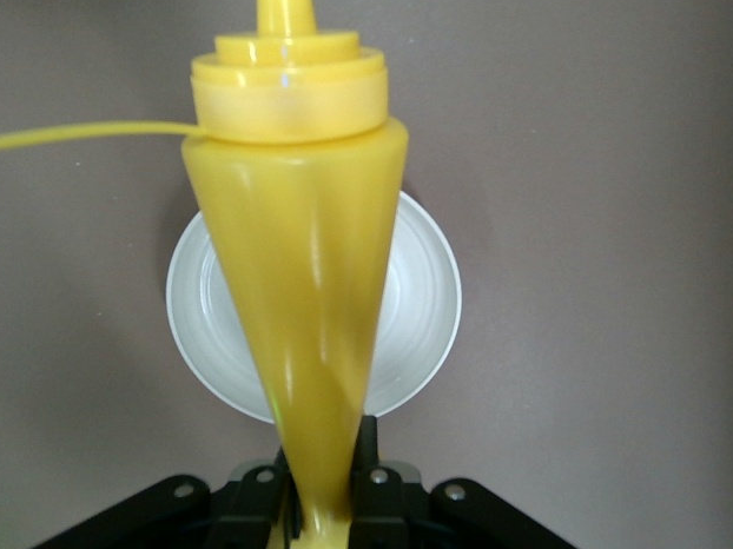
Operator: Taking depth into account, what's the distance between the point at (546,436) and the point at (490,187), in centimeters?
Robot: Roughly 23.1 cm in a straight line.
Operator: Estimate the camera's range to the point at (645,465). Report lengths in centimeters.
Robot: About 42.1 cm from the camera.
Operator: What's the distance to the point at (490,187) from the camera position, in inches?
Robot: Roughly 12.4 in.
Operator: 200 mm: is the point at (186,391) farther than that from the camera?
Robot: yes
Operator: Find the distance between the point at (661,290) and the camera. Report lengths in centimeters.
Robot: It's roughly 35.4 cm from the lens.
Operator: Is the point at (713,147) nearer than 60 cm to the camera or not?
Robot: yes
